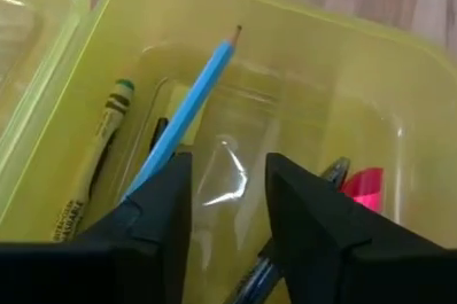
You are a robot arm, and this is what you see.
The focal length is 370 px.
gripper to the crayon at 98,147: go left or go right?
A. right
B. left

B

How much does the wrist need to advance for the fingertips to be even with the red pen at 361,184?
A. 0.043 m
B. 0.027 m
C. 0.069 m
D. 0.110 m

B

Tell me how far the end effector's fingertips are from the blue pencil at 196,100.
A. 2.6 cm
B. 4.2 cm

B

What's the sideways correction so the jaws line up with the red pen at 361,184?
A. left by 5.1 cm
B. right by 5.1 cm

B

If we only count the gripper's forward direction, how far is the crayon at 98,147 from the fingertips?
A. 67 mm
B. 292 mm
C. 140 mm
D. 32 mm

D

